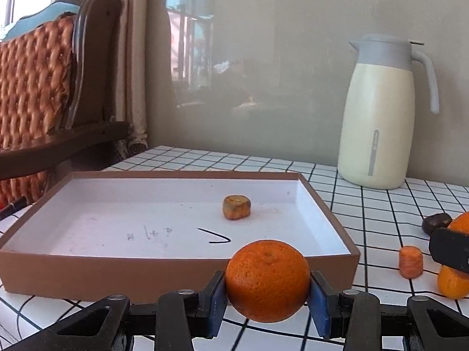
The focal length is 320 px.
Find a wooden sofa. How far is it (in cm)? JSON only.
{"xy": [15, 92], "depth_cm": 57.7}
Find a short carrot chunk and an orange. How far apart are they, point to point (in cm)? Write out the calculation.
Short carrot chunk: pixel (410, 261), depth ≈ 28.3 cm
Orange: pixel (267, 281), depth ≈ 12.4 cm
Gap across the image ≈ 14.2 cm
Depth gap = 28.3 - 12.4 = 15.9 cm
Total distance = √(gap across the image² + depth gap²) = √(14.2² + 15.9²) = 21.3 cm
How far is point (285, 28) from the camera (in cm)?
59.0
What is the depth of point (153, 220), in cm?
36.2
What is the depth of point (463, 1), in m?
0.464
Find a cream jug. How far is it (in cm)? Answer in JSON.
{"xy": [380, 114], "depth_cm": 47.7}
